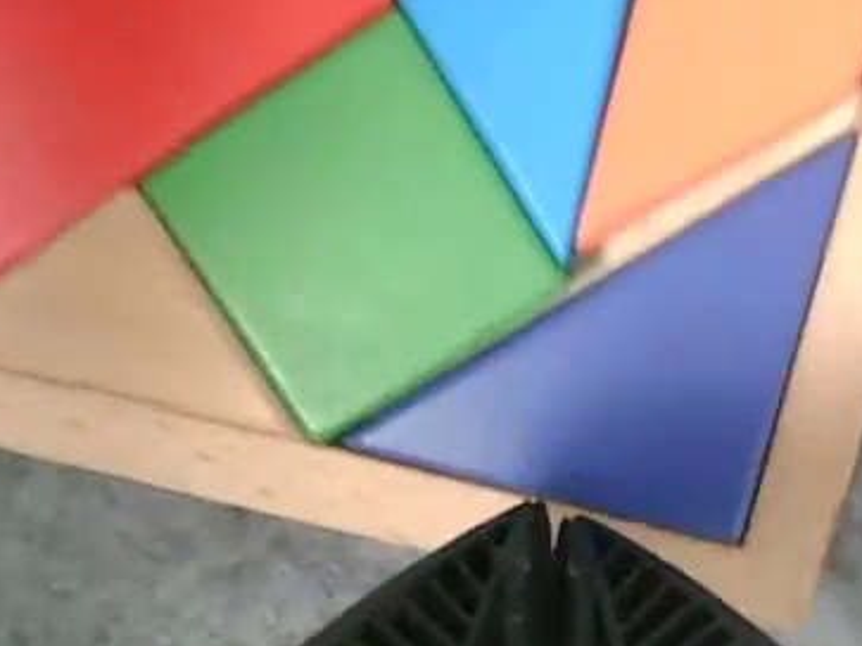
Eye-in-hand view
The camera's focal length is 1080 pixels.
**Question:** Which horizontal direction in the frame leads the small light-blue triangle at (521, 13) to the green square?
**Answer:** Left.

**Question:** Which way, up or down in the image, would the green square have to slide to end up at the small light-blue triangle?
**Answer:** Up.

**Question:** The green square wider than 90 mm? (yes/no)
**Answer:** No.

